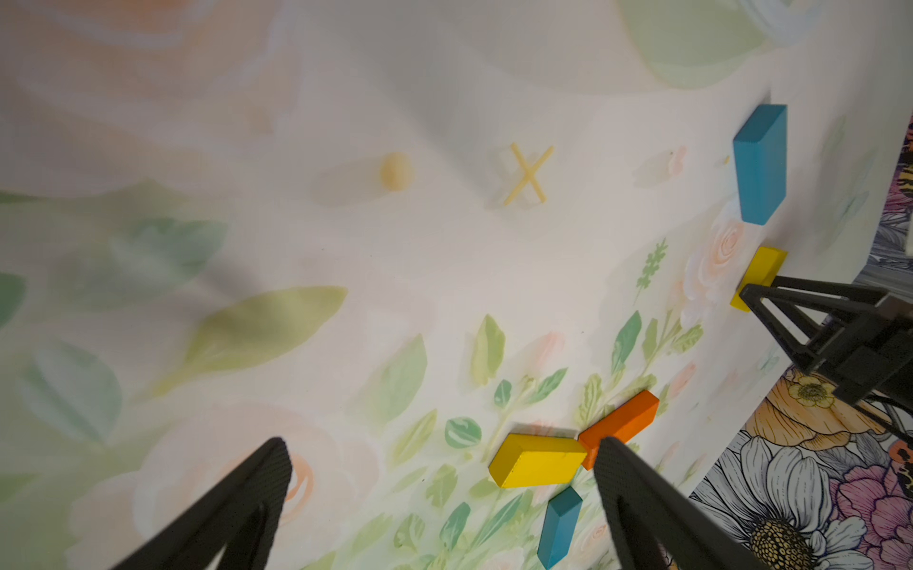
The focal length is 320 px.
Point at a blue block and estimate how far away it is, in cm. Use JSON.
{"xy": [759, 143], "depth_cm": 20.5}
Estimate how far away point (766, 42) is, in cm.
18.9
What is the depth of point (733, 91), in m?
0.190
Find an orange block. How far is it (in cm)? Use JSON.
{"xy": [626, 422], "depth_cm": 27.4}
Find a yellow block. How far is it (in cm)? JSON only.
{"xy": [534, 460], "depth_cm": 21.7}
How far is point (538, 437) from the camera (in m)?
0.231
